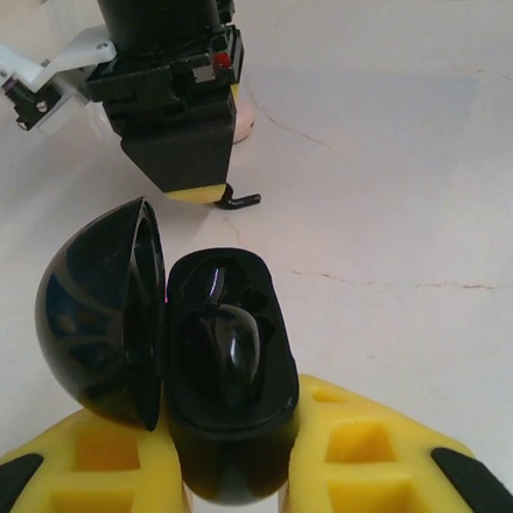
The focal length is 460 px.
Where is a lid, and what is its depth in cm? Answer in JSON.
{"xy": [96, 315], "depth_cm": 7.0}
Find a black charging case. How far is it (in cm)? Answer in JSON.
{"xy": [224, 391], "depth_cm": 7.0}
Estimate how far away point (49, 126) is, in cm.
25.7
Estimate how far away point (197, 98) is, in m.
0.229
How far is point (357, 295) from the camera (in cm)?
24.1
